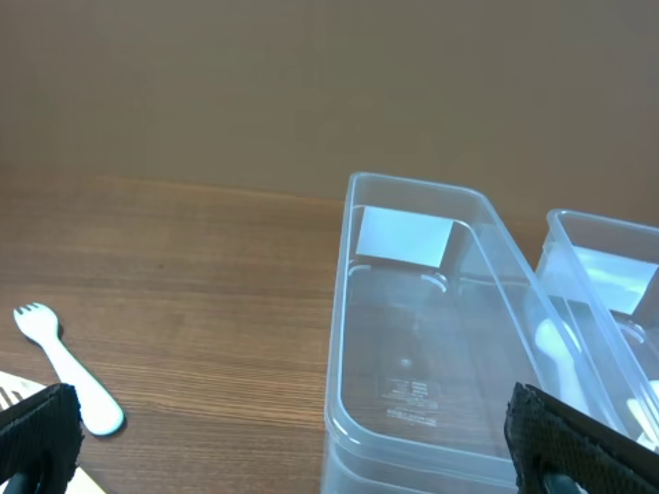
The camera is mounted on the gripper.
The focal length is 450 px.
the spot at pixel 72,288 depth: 37.7 cm
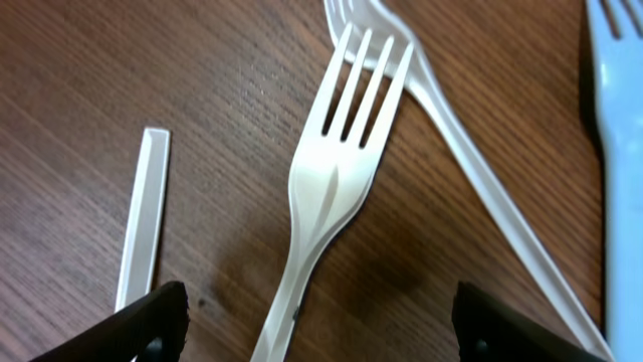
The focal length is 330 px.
the spot at pixel 310,96 depth: 11.1 cm
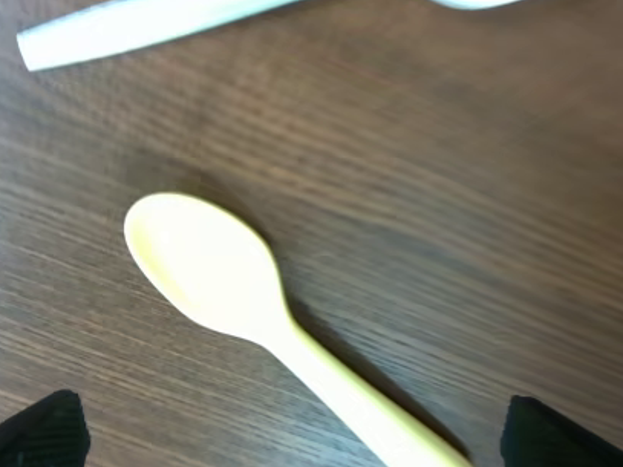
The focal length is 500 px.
the spot at pixel 97,274 depth: 15.2 cm
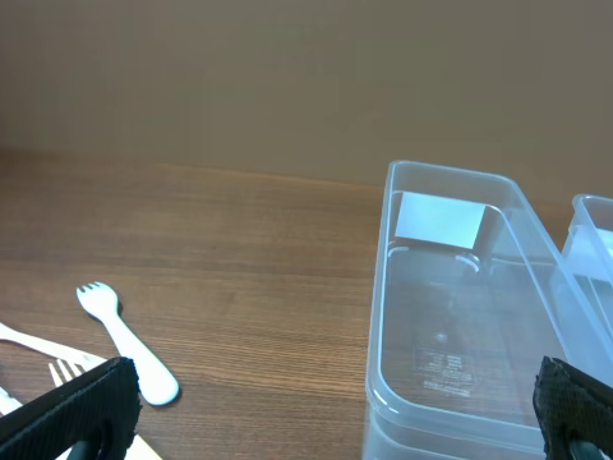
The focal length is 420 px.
the spot at pixel 8,141 depth: 64.7 cm
